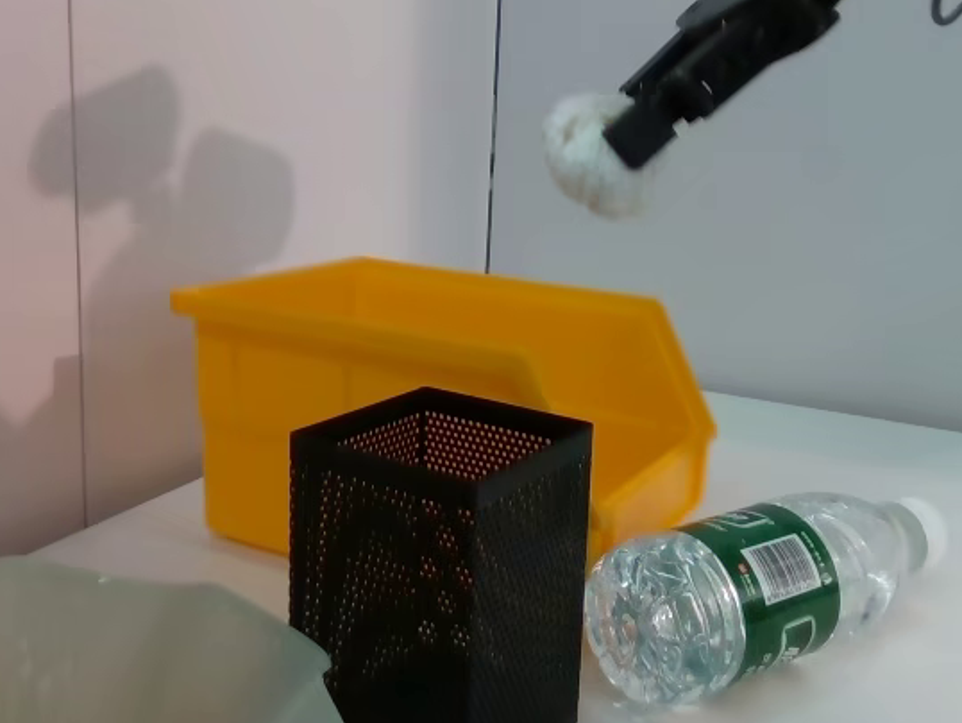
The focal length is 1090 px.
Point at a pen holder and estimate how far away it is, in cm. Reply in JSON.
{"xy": [440, 505], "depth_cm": 30.8}
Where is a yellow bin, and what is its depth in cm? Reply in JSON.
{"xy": [297, 346], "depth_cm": 46.3}
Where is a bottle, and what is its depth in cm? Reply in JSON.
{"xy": [710, 603], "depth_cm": 37.1}
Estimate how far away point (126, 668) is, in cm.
34.1
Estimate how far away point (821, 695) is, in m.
0.409
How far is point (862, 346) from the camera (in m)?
0.779
